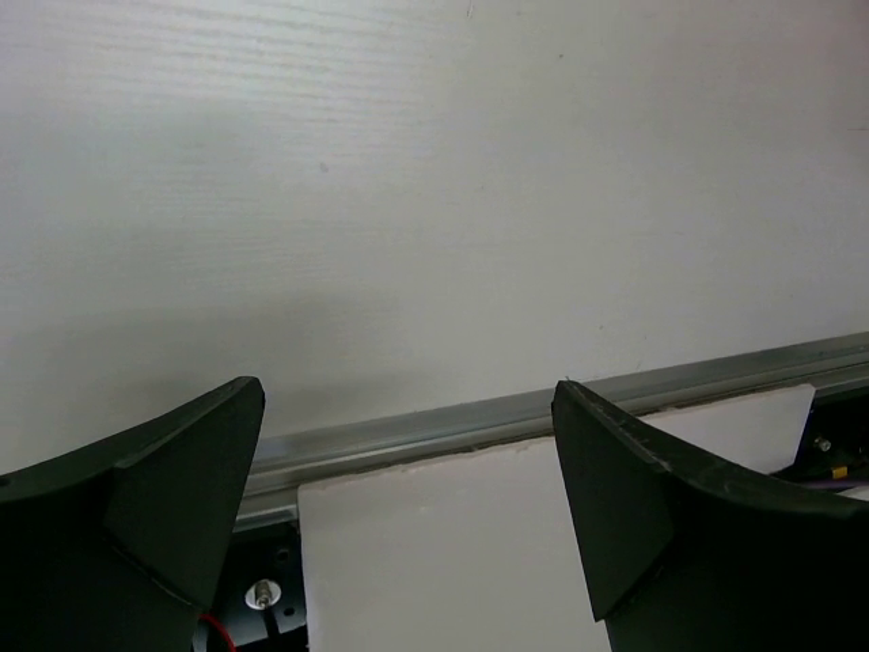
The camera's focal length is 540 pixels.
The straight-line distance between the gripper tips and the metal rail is 16 cm.
